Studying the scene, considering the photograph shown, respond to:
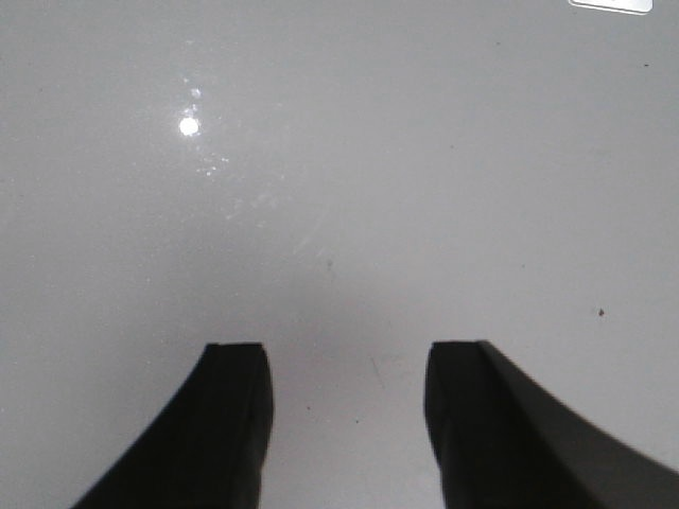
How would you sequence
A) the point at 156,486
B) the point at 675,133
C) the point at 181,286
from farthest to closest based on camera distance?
the point at 675,133 → the point at 181,286 → the point at 156,486

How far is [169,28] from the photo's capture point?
0.332 metres

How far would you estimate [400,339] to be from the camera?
276mm

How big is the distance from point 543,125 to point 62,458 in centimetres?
32.1

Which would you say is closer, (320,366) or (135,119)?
(320,366)

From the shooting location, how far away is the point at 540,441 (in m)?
0.075

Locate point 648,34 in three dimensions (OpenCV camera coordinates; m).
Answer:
(0.211, -0.140, 0.355)

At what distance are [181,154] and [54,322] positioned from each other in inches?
4.43

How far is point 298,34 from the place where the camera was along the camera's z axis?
336 millimetres

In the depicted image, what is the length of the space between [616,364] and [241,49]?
284 mm

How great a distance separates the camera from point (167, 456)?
0.077 meters

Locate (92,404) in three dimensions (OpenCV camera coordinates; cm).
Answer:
(-11.9, 7.9, 25.7)

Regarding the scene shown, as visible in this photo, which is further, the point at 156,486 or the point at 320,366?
the point at 320,366

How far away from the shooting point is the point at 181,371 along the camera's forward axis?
264mm

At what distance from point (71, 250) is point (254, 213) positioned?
0.098 m

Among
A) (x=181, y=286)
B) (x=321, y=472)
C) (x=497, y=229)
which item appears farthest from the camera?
(x=497, y=229)

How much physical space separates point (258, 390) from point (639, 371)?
0.835 feet

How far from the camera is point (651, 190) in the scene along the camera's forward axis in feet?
1.035

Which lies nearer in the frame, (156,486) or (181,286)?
(156,486)

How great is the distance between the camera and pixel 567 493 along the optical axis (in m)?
0.067

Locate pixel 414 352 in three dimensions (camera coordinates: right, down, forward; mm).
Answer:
(41, 58, 275)

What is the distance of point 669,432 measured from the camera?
270mm

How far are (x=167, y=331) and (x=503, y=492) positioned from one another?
22.5 centimetres
